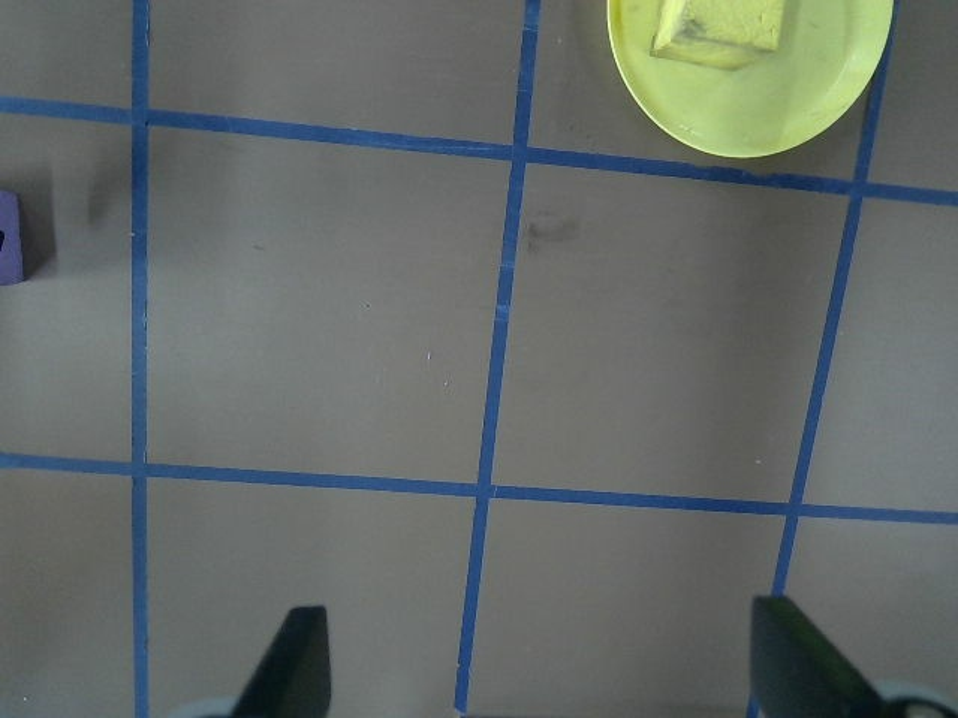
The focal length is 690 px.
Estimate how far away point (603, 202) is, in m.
0.467
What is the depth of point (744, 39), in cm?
38.9
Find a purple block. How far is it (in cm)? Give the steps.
Location: (11, 250)
Edge pixels: (11, 193), (11, 283)
Apparent size = 283 - 193 = 90 px
Real size ~ 5.7 cm
Distance = focal length * real size / apparent size = 690 * 5.7 / 90 = 43.7 cm
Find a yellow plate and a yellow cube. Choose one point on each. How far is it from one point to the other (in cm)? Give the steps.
Yellow plate: pixel (756, 111), depth ~ 45.8 cm
Yellow cube: pixel (716, 33), depth ~ 38.8 cm
Offset in the image plane ~ 5.4 cm
Depth offset = 45.8 - 38.8 = 7.0 cm
Straight-line distance = sqrt(offset in the image plane**2 + depth offset**2) = sqrt(5.4**2 + 7.0**2) = 8.8 cm
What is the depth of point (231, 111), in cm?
44.0
